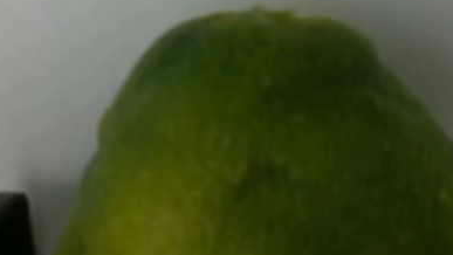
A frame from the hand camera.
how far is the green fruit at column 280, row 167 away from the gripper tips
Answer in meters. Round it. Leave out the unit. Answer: 0.04
